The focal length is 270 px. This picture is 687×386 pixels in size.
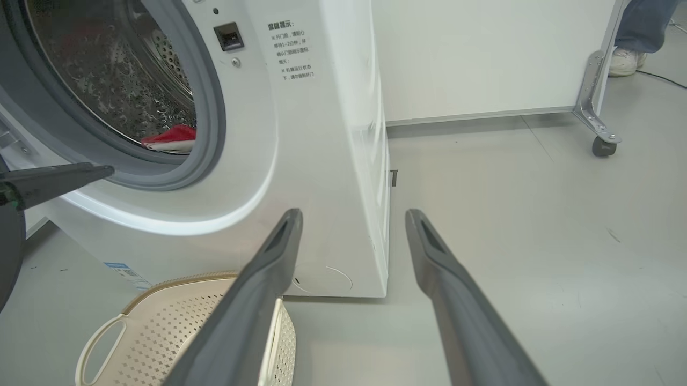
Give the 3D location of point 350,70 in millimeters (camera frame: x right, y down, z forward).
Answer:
(8, -145, 271)

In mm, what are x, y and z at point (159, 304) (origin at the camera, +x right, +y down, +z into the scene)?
(-323, 163, 461)

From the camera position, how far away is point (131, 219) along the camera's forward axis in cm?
42.8

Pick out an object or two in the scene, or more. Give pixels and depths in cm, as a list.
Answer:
- shoe (625,61): 98.1 cm
- caster wheel (599,148): 67.1 cm

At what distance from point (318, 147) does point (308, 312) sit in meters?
0.363

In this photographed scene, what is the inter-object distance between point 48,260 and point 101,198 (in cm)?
75.0

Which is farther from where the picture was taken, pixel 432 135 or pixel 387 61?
pixel 432 135

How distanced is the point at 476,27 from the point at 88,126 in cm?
84.0

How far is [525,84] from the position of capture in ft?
2.390

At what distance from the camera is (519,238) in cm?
55.9

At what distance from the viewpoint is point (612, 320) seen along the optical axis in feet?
1.330

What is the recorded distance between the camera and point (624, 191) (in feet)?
1.928

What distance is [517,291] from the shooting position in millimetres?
474

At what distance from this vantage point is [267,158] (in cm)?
31.8

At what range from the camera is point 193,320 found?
51.0cm

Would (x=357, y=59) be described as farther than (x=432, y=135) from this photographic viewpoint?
No

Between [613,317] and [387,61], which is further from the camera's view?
[387,61]

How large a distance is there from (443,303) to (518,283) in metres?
0.516
